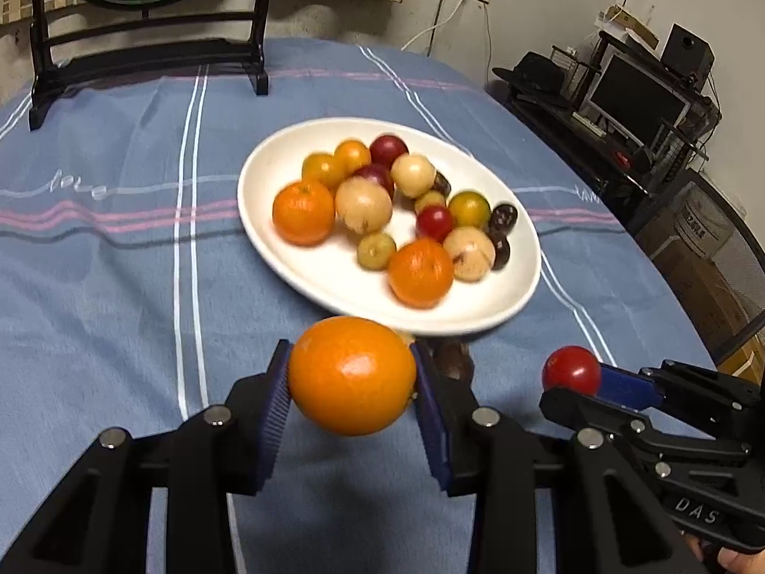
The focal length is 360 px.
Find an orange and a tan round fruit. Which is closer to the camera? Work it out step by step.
Orange: pixel (351, 369), depth ≈ 9.8 cm
Tan round fruit: pixel (471, 251), depth ≈ 25.4 cm
Depths: 9.8 < 25.4
Closer to the camera: orange
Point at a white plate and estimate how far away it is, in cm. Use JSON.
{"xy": [325, 272], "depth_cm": 25.1}
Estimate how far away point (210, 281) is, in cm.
23.4
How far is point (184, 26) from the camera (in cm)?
86.3
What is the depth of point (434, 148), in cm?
36.8
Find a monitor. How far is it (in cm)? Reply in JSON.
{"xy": [627, 94], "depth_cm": 102.8}
